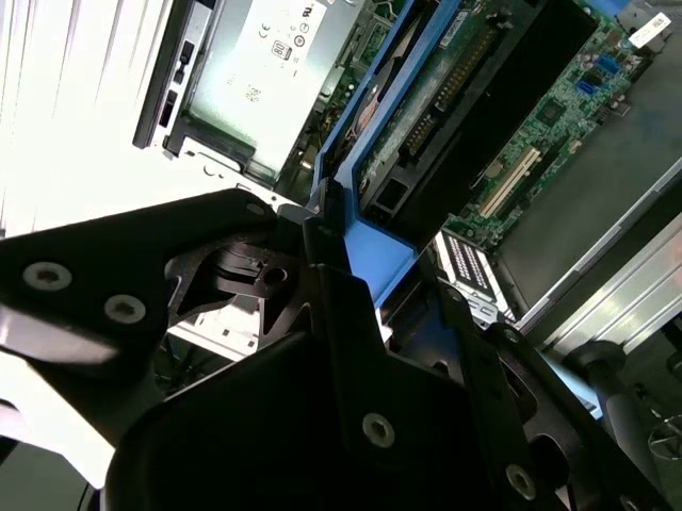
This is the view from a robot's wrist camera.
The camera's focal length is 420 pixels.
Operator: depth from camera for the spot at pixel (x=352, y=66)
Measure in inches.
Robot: 15.3 inches
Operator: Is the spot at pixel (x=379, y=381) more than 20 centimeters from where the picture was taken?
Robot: no
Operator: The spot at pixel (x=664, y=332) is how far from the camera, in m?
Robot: 0.908 meters
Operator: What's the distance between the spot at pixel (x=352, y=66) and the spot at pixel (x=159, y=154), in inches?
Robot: 7.7 inches
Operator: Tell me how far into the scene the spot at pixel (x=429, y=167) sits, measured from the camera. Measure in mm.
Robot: 128 millimeters
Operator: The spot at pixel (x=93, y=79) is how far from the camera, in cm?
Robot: 43.8 centimeters
